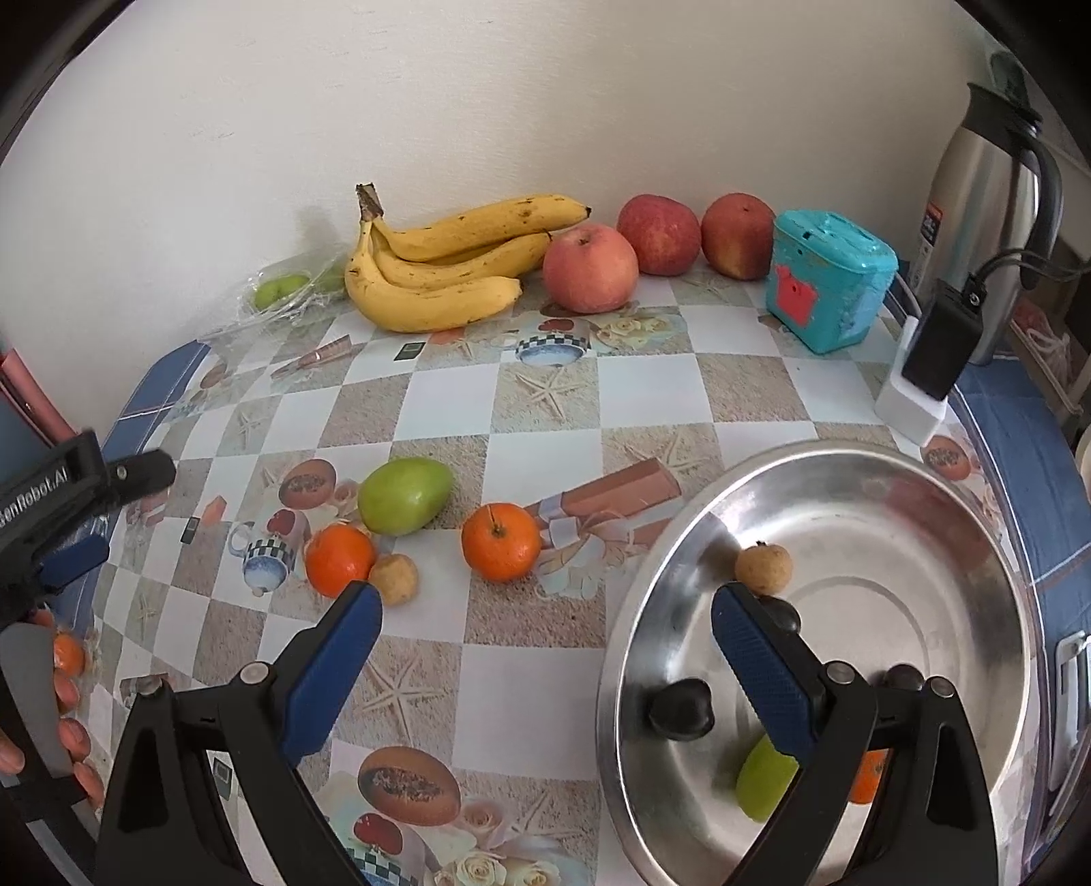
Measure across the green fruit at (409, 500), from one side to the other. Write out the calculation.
Physical size ~ 3.8 cm
Opposite edges: (385, 464), (425, 524)
Apparent size = sqrt((425 - 385)**2 + (524 - 464)**2) = 72 px
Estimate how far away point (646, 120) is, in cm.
27.8
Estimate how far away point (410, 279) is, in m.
0.330
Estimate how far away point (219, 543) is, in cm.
24.0
